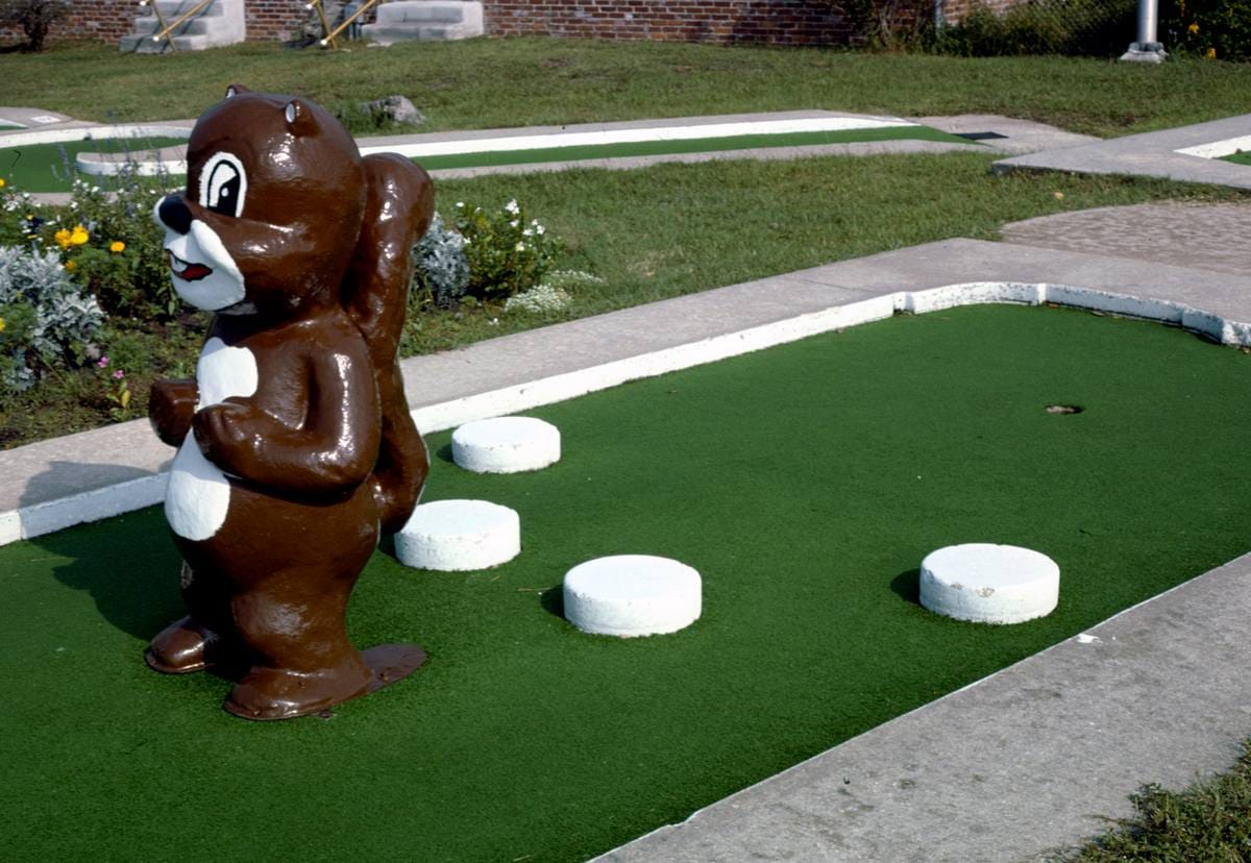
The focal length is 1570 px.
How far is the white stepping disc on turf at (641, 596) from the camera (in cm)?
448.8
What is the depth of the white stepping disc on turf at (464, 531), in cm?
497.7
